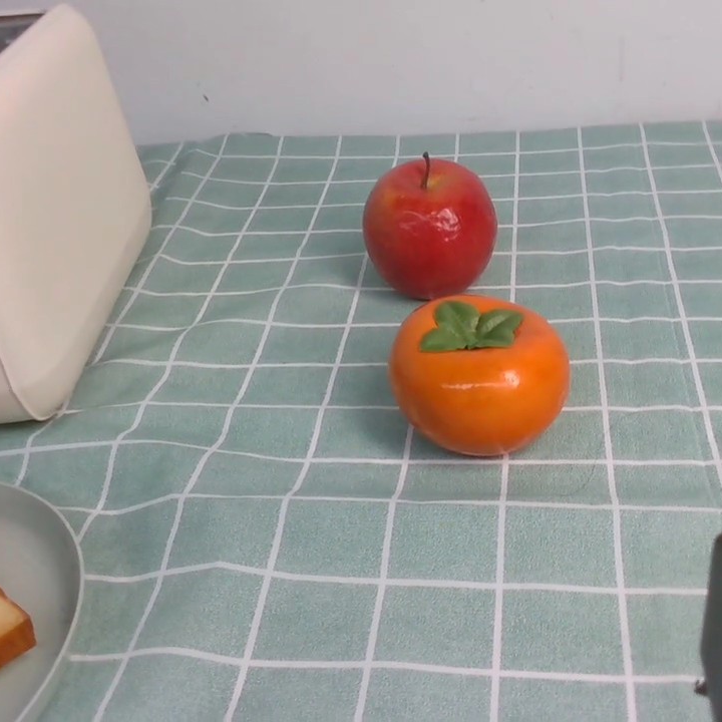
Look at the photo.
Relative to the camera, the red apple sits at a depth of 50.9 centimetres.
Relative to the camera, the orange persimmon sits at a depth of 39.9 centimetres.
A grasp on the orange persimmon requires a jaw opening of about 8.3 centimetres.
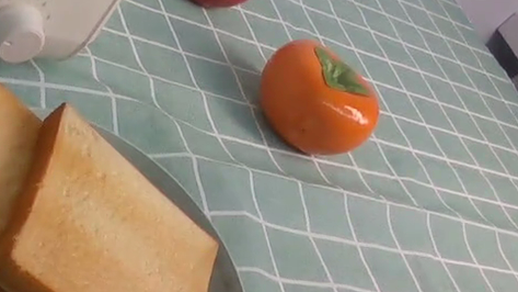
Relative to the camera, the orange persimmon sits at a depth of 67.6 centimetres.
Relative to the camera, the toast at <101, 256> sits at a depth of 45.3 centimetres.
